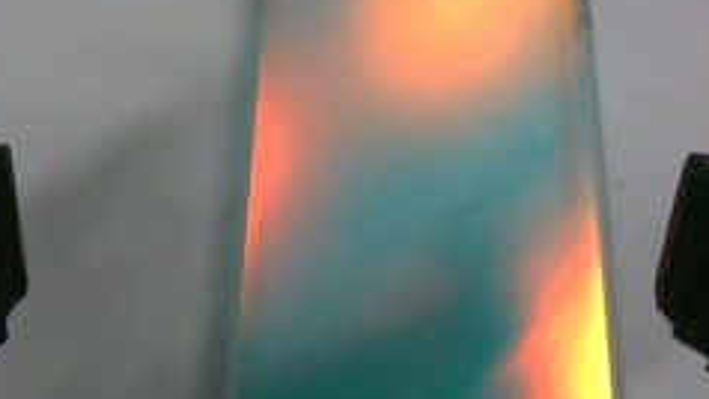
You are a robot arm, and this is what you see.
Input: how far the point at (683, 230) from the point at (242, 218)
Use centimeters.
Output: Around 8.4 centimeters, point to point.
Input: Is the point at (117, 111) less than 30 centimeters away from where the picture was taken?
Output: yep
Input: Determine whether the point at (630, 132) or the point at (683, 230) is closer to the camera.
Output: The point at (683, 230), I think.
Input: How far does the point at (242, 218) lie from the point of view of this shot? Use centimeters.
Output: It's roughly 14.0 centimeters from the lens.
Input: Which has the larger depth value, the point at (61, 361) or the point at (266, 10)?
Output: The point at (266, 10) is further away.
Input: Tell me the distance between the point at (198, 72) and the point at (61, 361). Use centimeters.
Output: Roughly 7.0 centimeters in a straight line.
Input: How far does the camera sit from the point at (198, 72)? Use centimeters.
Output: 14.8 centimeters or so.
